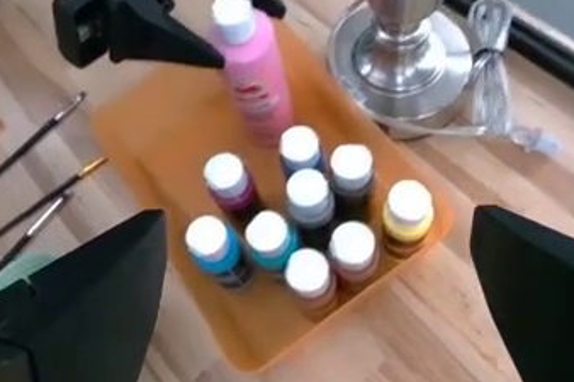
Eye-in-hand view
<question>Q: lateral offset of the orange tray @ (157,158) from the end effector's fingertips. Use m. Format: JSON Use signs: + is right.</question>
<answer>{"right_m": -0.125}</answer>
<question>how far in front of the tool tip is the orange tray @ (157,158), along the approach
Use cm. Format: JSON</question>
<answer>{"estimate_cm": 37.5}</answer>
